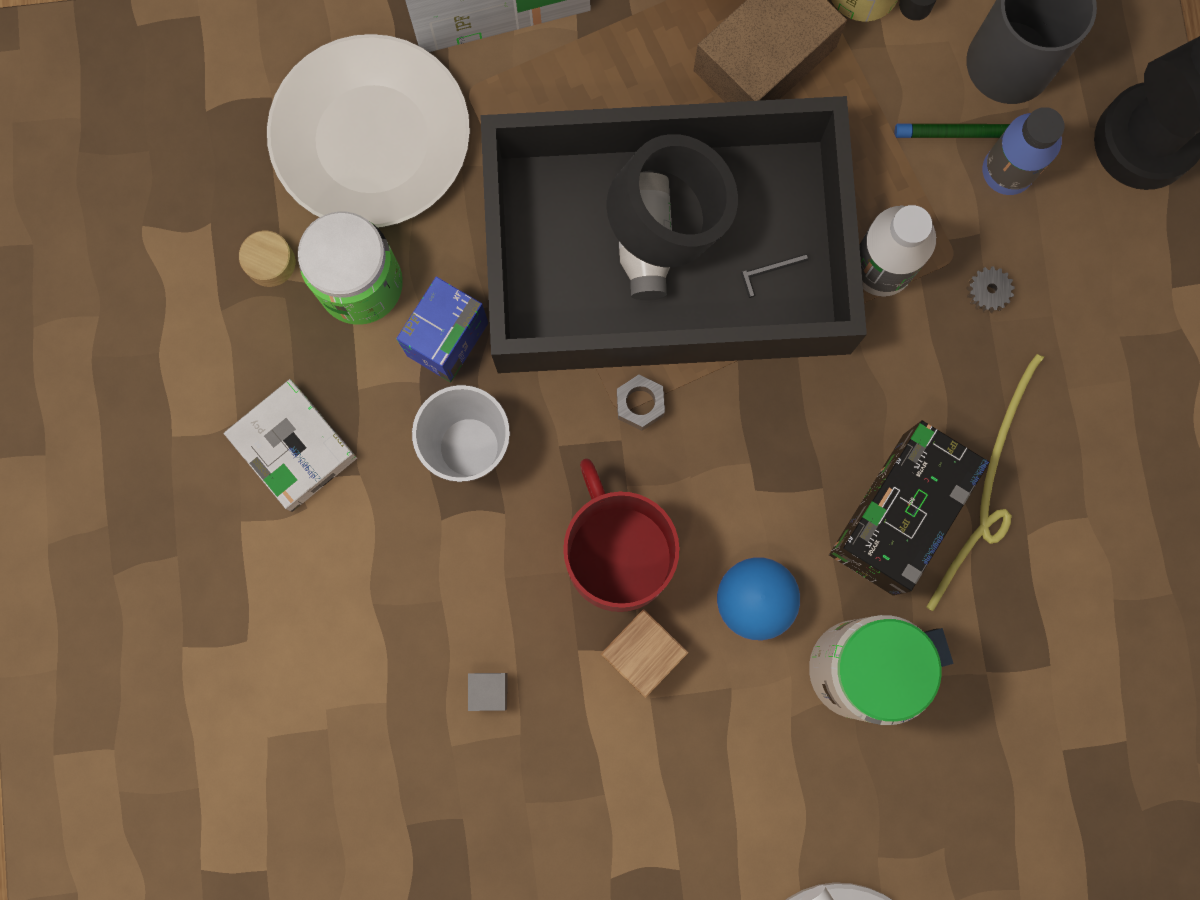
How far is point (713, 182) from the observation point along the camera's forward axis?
1.186m

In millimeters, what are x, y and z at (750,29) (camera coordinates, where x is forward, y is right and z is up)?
(1212, 126, 352)

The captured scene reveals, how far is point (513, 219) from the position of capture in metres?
1.243

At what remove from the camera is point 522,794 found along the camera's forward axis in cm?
117.8

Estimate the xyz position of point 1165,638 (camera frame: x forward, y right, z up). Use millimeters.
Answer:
(1196, 467, -156)

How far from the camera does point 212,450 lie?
1.219m

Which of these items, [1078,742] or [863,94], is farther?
[863,94]

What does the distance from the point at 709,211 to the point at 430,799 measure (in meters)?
0.534

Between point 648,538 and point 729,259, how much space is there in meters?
0.249

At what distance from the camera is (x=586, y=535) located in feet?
3.952

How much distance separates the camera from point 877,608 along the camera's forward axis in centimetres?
120.0

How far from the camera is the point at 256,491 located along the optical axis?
1.214 m

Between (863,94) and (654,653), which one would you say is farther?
(863,94)

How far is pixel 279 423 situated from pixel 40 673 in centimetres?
28.4

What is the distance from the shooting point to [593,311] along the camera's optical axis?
123.2cm

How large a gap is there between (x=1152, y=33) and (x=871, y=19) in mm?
249
